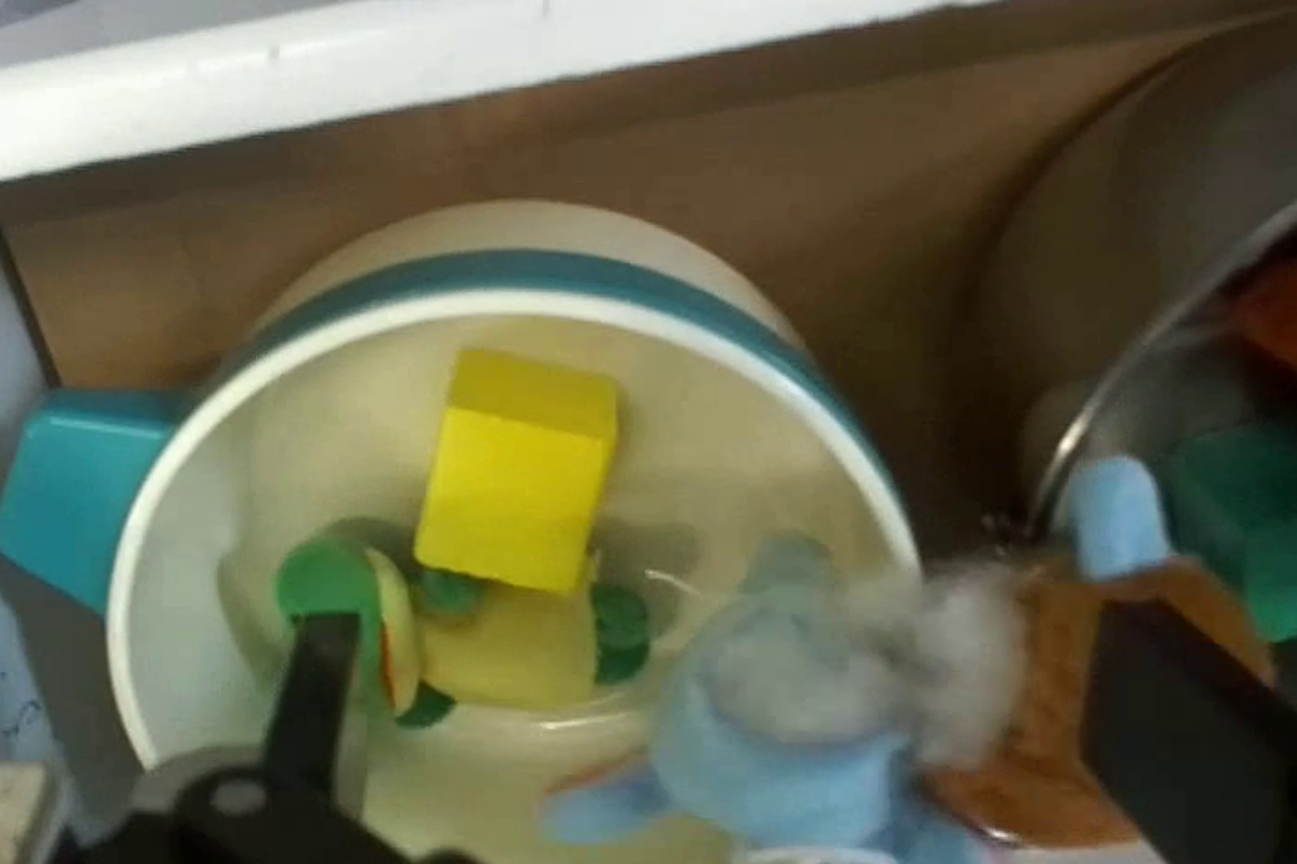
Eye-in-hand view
What's the minimum gripper opening that fits around the yellow cube (inches)? 1.1
Along the viewing direction, how far away is the yellow cube (inches)? 8.5
